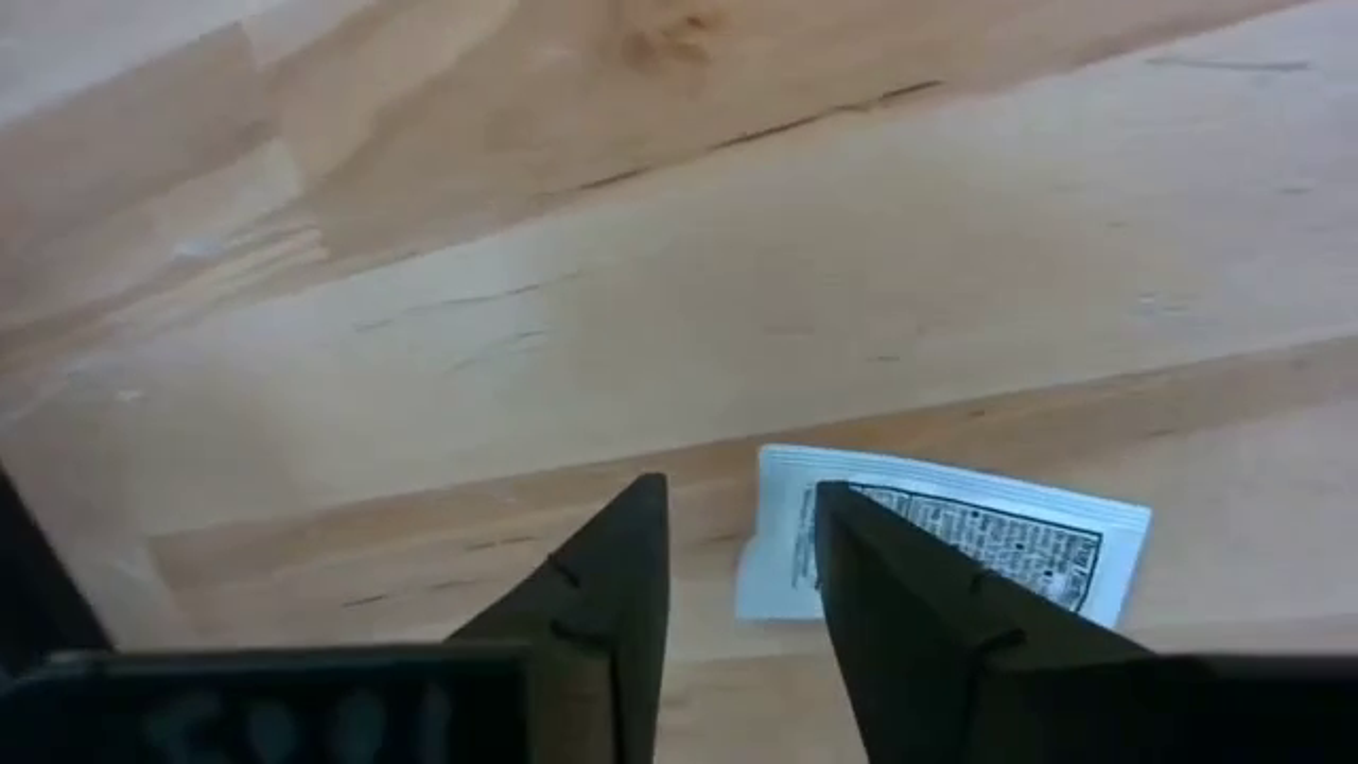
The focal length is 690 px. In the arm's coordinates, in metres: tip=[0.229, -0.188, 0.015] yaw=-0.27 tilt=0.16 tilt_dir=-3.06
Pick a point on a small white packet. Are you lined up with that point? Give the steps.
Small white packet: at (1053, 537)
Spot straight below the gripper: (758, 424)
Error right in the image: about 0.055 m
Error up in the image: about -0.015 m
Image right, in the arm's axes = (cos(yaw), sin(yaw)) = (cos(-0.27), sin(-0.27)) = (0.964, -0.267)
Image up, in the arm's axes = (-sin(yaw), cos(yaw)) = (0.267, 0.964)
Move = error right * image right + error up * image up = 0.055 * (0.964, -0.267) + (-0.015) * (0.267, 0.964) = (0.049, -0.029) m
Target = tip + move = (0.229, -0.188) + (0.049, -0.029) = (0.278, -0.217) m
Distance to move = sqrt(0.049^2 + (-0.029)^2) = 0.057 m
Lined up (within 0.02 m)? 0.057 >= 0.02, so no
